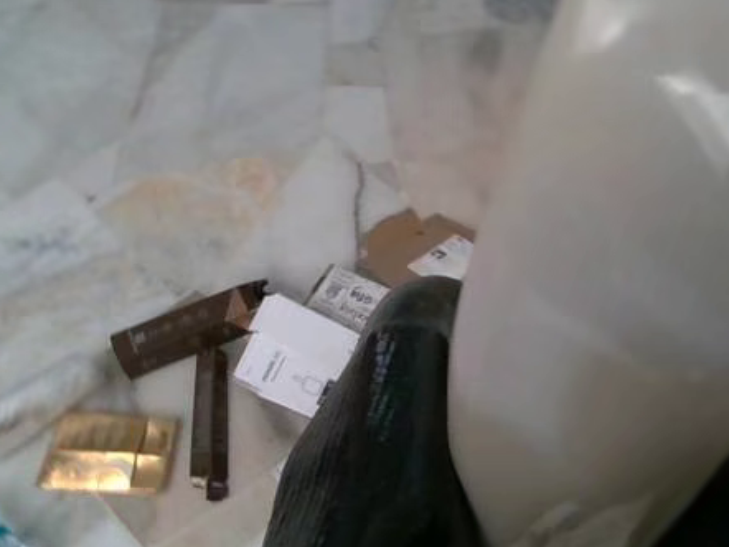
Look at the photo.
**What depth does the camera see the dustpan handle at column 670, row 224 at?**
5.5cm

**Range to pixel column 322, row 98?**
114.4cm

**What's the camera's distance to pixel column 221, row 145?**
107.9cm

**What's the camera depth reading for pixel column 579, row 262?**
6.2cm

**Can you tell me whether pixel column 208, row 226 or pixel column 647, row 307 is closer to the camera?**
pixel column 647, row 307

**Is pixel column 124, row 211 more in the foreground than pixel column 235, row 381?**
no

**How far do you reckon pixel column 221, row 145 is from the dustpan handle at column 670, row 224?**
107.1cm

